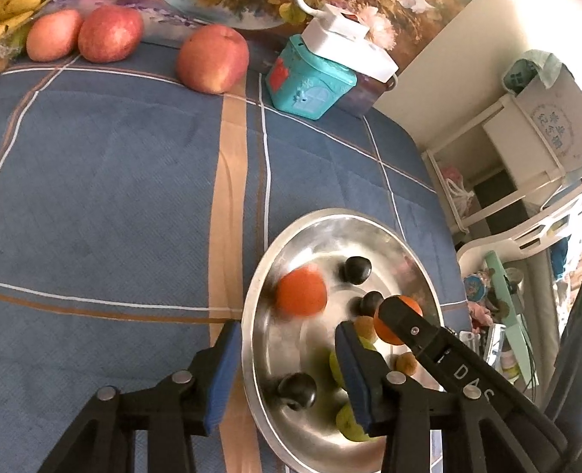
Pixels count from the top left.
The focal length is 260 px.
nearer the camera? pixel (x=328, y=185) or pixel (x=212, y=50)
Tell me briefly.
Pixel (x=212, y=50), it seems.
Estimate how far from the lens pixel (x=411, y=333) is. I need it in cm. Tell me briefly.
13.3cm from the camera.
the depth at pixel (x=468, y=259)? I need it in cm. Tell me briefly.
It's 42.6cm away.
